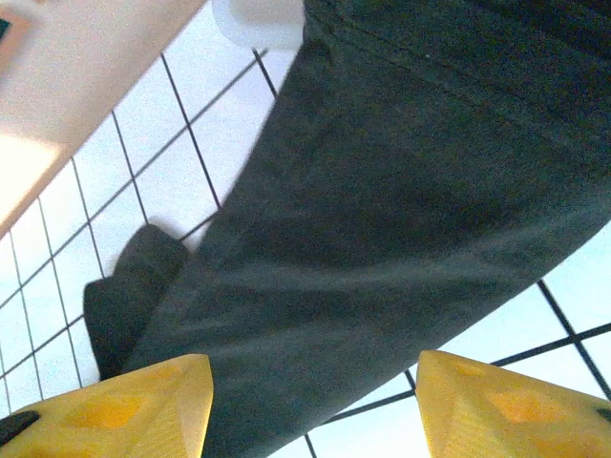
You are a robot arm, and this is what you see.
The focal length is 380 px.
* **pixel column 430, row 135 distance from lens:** 20 cm
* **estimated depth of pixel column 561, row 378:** 21 cm
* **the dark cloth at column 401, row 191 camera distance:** 22 cm
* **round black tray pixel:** no round black tray visible
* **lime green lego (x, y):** not visible
